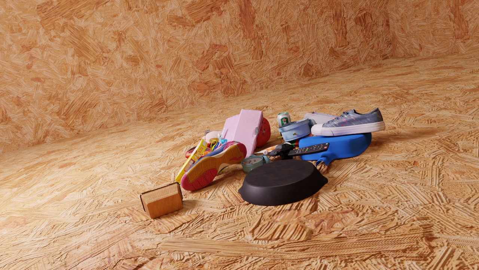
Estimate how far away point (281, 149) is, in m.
1.096
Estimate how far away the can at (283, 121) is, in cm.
140.2
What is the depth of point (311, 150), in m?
1.018
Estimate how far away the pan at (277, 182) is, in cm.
99.7
